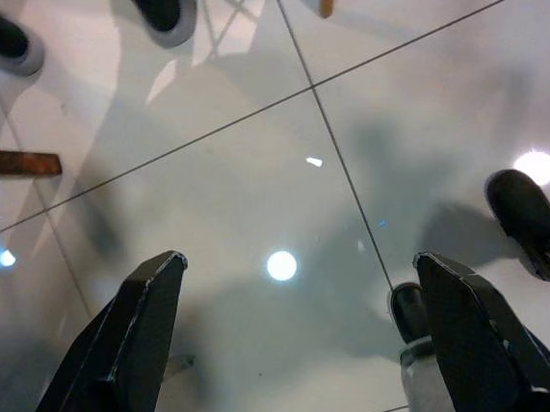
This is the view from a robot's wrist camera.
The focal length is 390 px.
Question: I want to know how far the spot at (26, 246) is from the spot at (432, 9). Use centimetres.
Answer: My estimate is 88.1 centimetres.

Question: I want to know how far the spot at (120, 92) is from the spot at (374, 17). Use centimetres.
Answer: My estimate is 46.7 centimetres.

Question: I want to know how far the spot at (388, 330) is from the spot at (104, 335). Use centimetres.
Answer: My estimate is 65.4 centimetres.

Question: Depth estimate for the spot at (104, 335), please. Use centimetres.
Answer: Depth: 7.4 centimetres.

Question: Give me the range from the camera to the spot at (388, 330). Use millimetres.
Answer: Maybe 658 millimetres.

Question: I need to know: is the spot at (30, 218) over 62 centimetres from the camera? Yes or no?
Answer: yes

